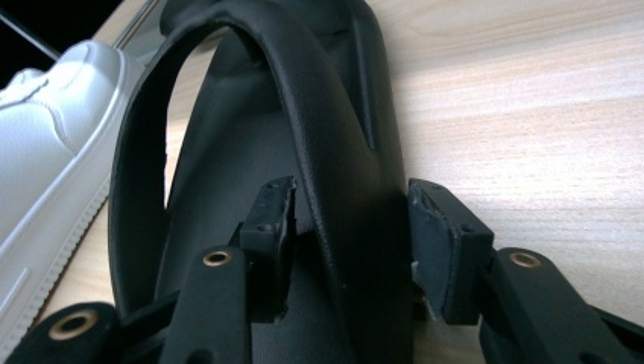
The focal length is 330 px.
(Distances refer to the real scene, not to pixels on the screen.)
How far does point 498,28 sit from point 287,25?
0.102 m

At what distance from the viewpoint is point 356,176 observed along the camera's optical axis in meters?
0.084

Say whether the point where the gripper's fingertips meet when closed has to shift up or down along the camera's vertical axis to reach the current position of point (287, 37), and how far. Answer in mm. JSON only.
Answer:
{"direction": "up", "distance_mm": 47}

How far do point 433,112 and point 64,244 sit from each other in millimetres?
234

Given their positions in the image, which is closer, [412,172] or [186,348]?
[186,348]

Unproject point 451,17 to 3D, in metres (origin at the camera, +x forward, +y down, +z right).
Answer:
(0.161, -0.081, 0.064)

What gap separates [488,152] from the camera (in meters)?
0.115

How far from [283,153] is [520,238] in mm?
99

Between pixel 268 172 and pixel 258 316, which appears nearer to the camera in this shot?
pixel 258 316

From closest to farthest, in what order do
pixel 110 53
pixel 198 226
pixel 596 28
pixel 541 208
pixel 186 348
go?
pixel 186 348 < pixel 541 208 < pixel 596 28 < pixel 198 226 < pixel 110 53

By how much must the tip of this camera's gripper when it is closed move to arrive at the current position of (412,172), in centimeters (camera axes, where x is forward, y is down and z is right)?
(1.4, -1.0, 2.6)

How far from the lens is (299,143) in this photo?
0.077 meters

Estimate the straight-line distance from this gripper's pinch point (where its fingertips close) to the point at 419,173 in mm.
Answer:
32

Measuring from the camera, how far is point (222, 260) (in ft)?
0.220

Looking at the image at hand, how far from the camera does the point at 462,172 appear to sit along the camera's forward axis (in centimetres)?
11.6

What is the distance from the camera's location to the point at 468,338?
0.294 ft

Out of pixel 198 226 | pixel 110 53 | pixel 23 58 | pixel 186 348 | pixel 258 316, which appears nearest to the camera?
pixel 186 348

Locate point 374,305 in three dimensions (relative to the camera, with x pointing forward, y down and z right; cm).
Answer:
(7.5, 2.8, 1.2)

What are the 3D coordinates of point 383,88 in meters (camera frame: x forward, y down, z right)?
(0.121, -0.034, 0.023)

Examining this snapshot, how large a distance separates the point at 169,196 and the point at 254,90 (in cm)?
7.6

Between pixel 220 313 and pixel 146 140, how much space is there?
147 mm

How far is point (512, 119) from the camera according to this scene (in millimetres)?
117

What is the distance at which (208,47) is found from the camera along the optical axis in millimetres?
288

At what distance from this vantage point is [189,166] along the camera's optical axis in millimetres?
183

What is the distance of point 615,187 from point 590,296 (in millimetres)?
32

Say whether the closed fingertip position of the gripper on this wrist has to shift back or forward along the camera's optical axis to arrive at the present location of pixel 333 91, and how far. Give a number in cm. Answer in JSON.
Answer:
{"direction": "back", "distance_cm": 2.3}

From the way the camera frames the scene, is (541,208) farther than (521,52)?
No
